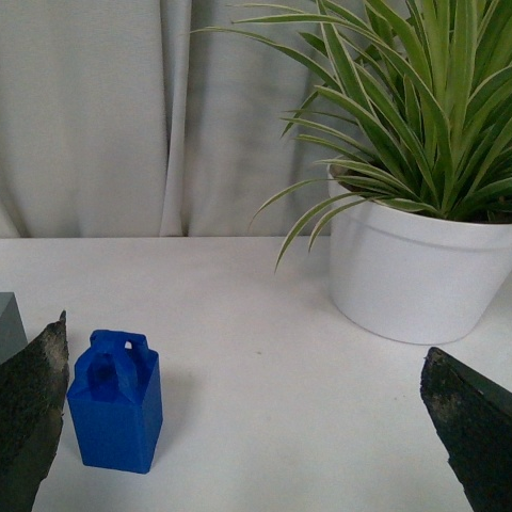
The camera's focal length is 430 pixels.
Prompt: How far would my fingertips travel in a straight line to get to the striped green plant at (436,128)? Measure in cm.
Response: about 29.5 cm

